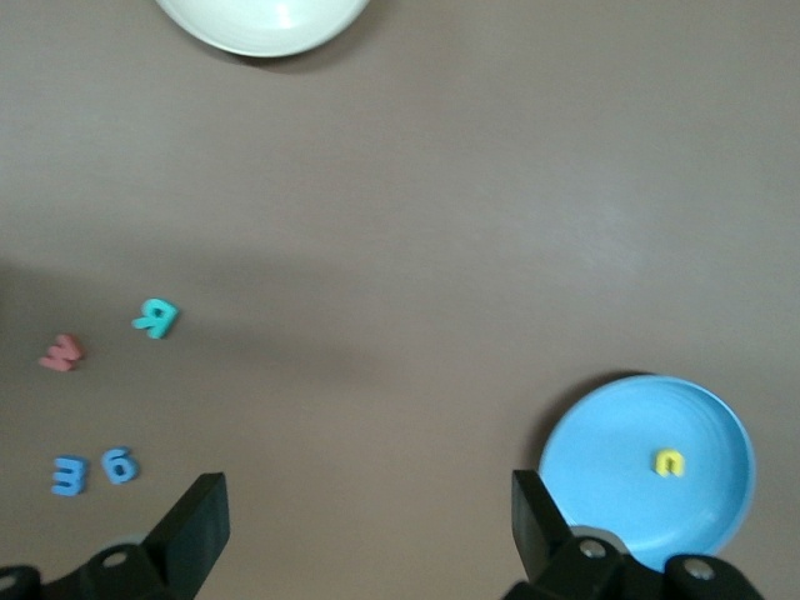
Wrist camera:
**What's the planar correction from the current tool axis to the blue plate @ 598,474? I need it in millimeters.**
199 to the right, 137 down

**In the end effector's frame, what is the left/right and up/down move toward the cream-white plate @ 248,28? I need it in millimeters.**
117 to the left, 261 up

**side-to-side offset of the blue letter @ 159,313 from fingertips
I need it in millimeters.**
208 to the left

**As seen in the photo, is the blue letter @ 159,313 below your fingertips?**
no

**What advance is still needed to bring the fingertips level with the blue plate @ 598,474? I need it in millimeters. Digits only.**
277

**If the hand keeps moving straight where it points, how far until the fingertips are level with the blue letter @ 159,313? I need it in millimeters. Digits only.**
281

